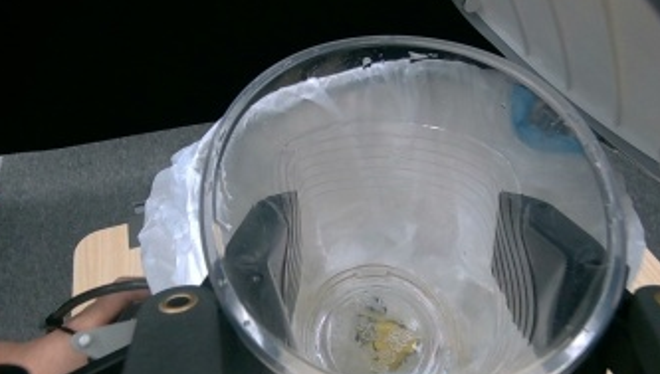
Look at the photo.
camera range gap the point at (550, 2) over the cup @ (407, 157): 1.5 inches.
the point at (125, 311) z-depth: 11.7 inches.
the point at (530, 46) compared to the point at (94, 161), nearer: The point at (530, 46).
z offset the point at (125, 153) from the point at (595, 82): 48.1 inches.
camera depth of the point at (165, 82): 44.3 inches.
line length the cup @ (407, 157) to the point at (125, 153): 56.8 inches.
